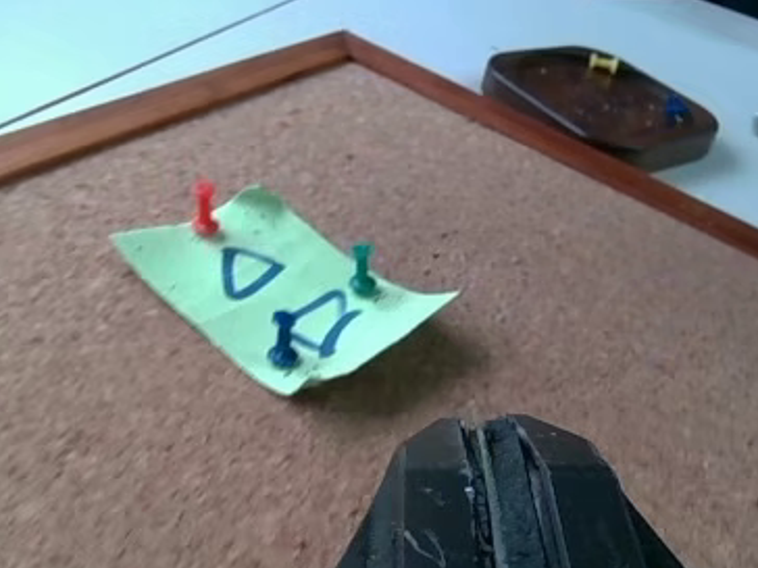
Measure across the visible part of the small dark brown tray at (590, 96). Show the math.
Actual size ≈ 10.0 cm
Edges: (499, 53), (706, 151)
Size in pixels = √((706 - 499)² + (151 - 53)²) = 229 px
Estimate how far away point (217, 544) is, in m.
0.15
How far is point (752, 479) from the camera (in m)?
0.20
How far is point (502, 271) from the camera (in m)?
0.24
